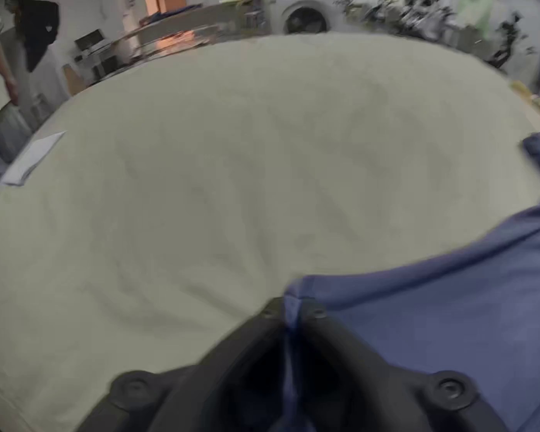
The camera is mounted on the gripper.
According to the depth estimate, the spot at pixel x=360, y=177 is 174 mm from the camera.
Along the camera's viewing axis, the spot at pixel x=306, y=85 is 285 mm out.
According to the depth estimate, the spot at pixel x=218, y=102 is 275 mm from the camera.
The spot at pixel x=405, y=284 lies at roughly 137 mm from the camera.
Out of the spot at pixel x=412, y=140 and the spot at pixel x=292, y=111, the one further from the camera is the spot at pixel x=292, y=111.
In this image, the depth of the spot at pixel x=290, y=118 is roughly 231 mm.
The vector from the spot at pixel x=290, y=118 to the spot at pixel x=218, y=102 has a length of 116 mm.
